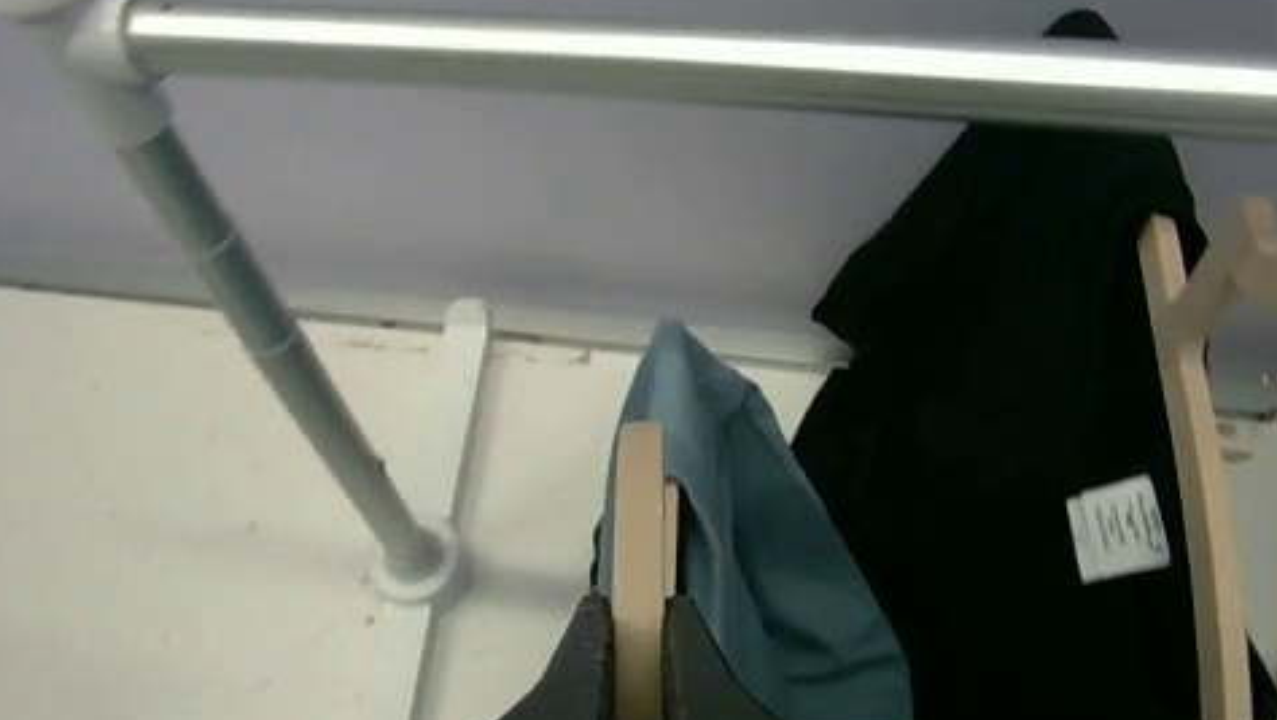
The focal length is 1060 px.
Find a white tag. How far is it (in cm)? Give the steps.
Pixel: (1116, 532)
Opposite edges: (1105, 486), (1128, 575)
Size in the image = √((1128 - 1105)² + (575 - 486)²) = 92 px
Actual size ≈ 3.3 cm
Distance = focal length · actual size / size in the image = 1060 · 3.3 / 92 = 38.0 cm
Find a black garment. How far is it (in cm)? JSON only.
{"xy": [984, 403], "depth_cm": 51.4}
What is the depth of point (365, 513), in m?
0.556
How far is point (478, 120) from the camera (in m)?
0.607
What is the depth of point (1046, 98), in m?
0.247
